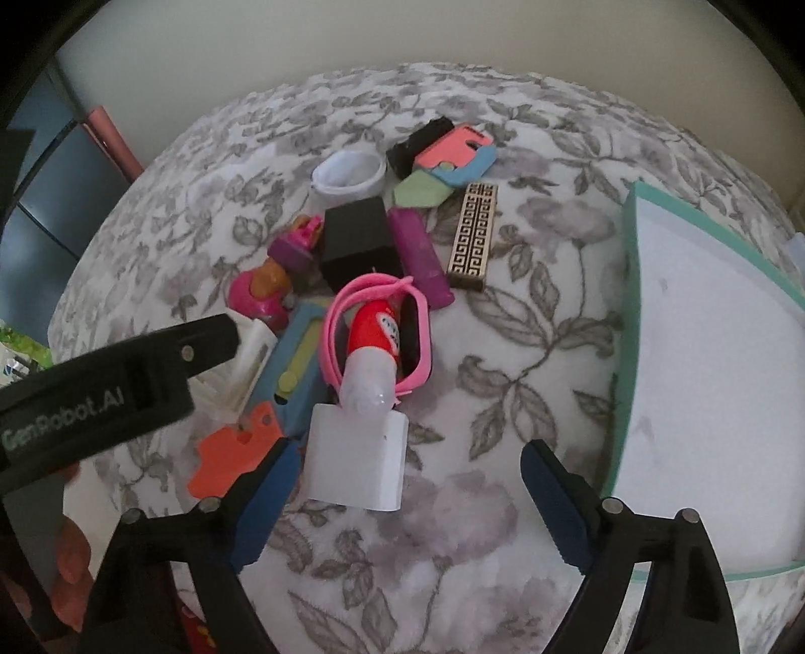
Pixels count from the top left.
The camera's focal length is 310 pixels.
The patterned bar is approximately 2.1 cm in width.
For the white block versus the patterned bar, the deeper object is the patterned bar.
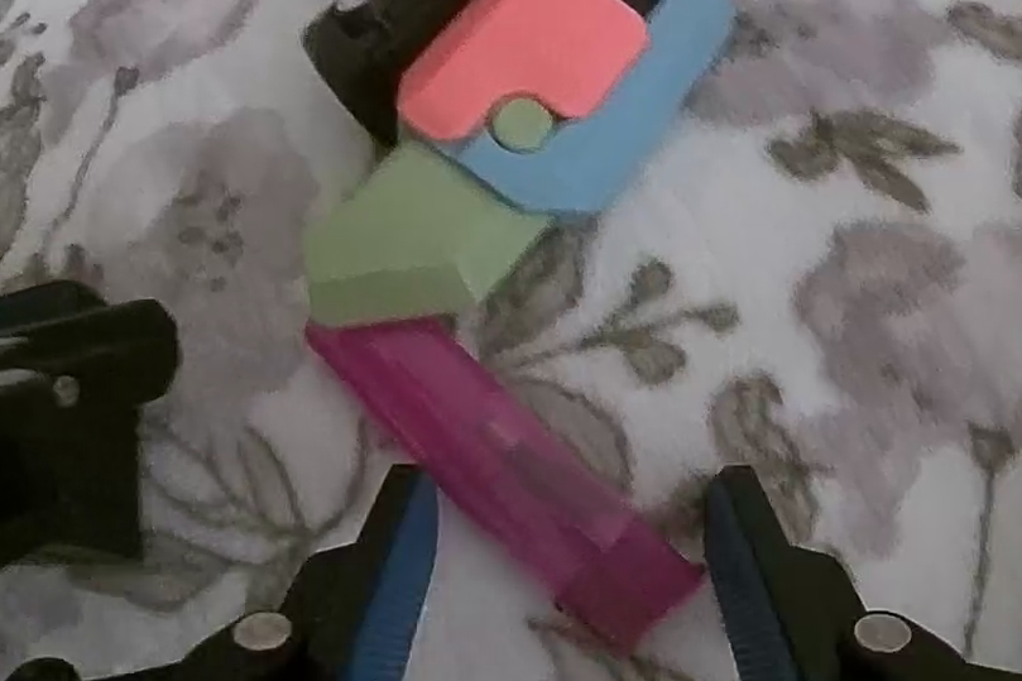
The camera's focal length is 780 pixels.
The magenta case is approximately 2.0 cm in width.
